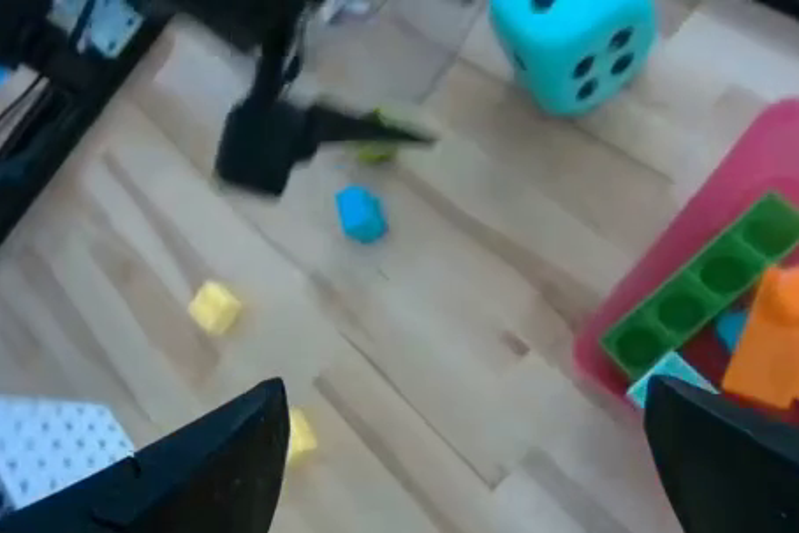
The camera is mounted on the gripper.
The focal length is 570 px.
In the camera view, does sliding the teal die @ [576, 43] away from the green block @ [768, 231] mean moving it left or right? Return JSON.

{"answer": "left"}

For the shortest reach from an image edge to the green block @ [768, 231], should the arm enter from the right or left edge? Return JSON.

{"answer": "right"}

If the goal is to get the teal die @ [576, 43] nearer the photo's vertical midline, should I tap its left or right side? Return JSON.

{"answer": "right"}

